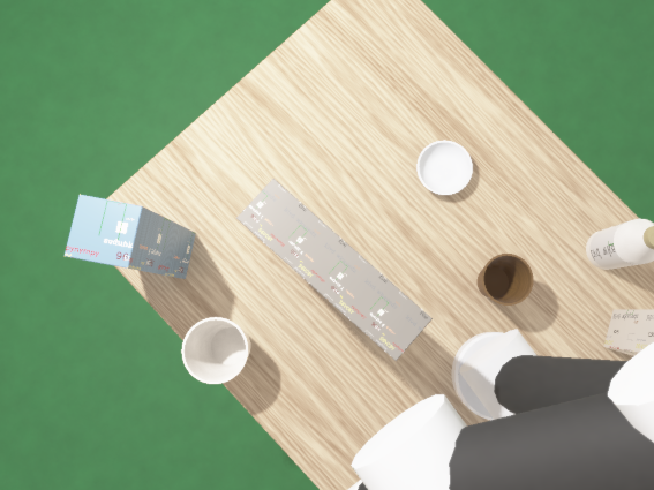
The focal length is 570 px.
Q: If I'm looking through this camera, how far away is the bottle at [628, 245]?
[A] 28 inches
[B] 43 inches
[C] 66 inches
A: [A]
Q: If I'm looking through this camera, how far away is the cup at [505, 279]?
[A] 33 inches
[B] 50 inches
A: [A]
Q: If I'm looking through this camera, how far away is the box at [335, 269]?
[A] 38 inches
[B] 66 inches
[C] 22 inches
[D] 115 inches
A: [C]
Q: If I'm looking through this camera, how far away is the spot at pixel [631, 258]?
[A] 11 inches
[B] 29 inches
[C] 18 inches
[D] 46 inches
A: [B]
Q: If I'm looking through this camera, how far away is the spot at pixel [201, 206]?
[A] 34 inches
[B] 23 inches
[C] 11 inches
[D] 16 inches
A: [A]
Q: If I'm looking through this camera, how far away is the spot at pixel [163, 259]?
[A] 30 inches
[B] 18 inches
[C] 48 inches
A: [A]
Q: What's the z-distance of the spot at pixel [125, 477] from the camera?
[A] 58 inches
[B] 86 inches
A: [A]
Q: Is the gap between the camera and the spot at pixel [399, 329] smaller than 9.5 inches?
[A] Yes
[B] No
A: [B]
